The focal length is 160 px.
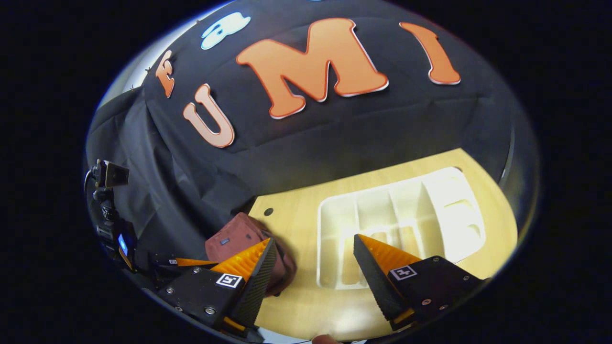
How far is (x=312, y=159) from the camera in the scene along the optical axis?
1.924ft

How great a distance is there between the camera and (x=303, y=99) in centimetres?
39.6

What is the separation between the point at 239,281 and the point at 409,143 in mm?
615

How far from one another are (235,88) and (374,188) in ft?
1.709

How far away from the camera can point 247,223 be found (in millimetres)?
531

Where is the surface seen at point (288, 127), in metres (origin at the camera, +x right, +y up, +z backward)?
(-0.063, 0.179, -0.484)

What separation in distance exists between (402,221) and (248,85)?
65.3 cm

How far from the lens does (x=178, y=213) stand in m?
0.605

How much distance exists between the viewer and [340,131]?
477 millimetres

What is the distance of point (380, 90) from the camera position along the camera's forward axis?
333mm

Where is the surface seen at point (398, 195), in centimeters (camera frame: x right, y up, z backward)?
(21.0, -5.2, -30.9)

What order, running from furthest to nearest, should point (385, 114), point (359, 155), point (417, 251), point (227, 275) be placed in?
point (359, 155), point (385, 114), point (417, 251), point (227, 275)

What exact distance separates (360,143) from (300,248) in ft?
1.528

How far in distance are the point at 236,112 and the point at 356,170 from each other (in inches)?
20.76

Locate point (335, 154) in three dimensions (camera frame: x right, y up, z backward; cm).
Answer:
(10.5, 8.8, -55.9)

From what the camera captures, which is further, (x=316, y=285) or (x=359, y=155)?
(x=359, y=155)

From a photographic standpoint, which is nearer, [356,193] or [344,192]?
[356,193]

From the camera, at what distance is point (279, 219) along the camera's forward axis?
0.651 meters

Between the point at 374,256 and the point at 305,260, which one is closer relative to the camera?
the point at 374,256

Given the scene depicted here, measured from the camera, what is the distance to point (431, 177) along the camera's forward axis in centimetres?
26.2

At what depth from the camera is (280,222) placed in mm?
634

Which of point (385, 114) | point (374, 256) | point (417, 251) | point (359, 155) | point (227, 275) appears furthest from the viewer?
point (359, 155)

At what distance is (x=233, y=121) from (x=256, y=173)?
0.288 metres
